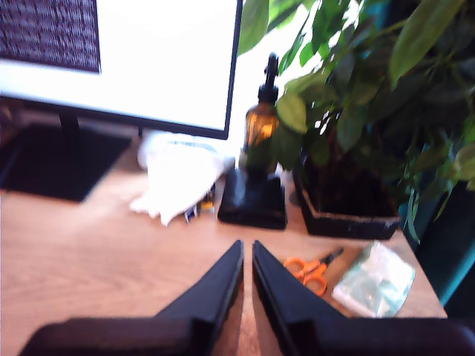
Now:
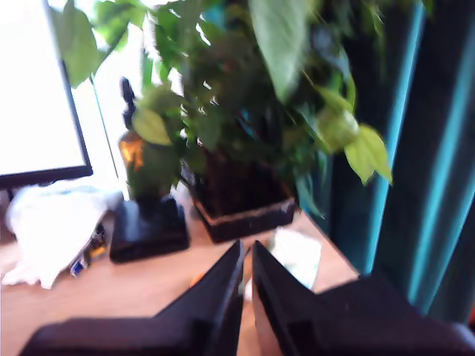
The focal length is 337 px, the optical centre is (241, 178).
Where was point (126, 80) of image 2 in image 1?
[275, 57]
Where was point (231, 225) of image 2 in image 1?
[331, 223]
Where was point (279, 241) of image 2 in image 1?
[373, 254]
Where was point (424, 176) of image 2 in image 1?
out of view
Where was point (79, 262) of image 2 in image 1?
[192, 211]
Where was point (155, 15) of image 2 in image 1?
[323, 1]
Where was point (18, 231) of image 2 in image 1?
[149, 168]
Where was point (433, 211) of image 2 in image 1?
out of view
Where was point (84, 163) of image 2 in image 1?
[223, 128]
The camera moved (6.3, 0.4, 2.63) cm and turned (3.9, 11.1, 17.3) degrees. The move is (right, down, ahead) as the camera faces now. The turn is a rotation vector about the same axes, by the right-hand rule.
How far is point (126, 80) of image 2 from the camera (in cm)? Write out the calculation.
Same point in image 1: (275, 57)
Lens distortion: small
Without the rotation = (275, 57) rotated by (-3.9, -11.1, -17.3) degrees = (177, 86)
Shift in x = 177 − 126 = 51 px
Pixels from centre = 177 − 241 = -64 px
Depth = (focal length × move right − pixels from centre × move ahead) / shift = (337 × 6.3 − (-64) × 2.63) / 51 = (2123.1 − (-168.32)) / 51 = 2291.42 / 51 = 44.9 cm
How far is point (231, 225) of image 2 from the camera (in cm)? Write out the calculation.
Same point in image 1: (331, 223)
Lens distortion: small
Without the rotation = (331, 223) rotated by (-3.9, -11.1, -17.3) degrees = (277, 226)
Shift in x = 277 − 231 = 46 px
Pixels from centre = 277 − 241 = 36 px
Depth = (focal length × move right − pixels from centre × move ahead) / shift = (337 × 6.3 − 36 × 2.63) / 46 = (2123.1 − 94.68) / 46 = 2028.42 / 46 = 44.1 cm
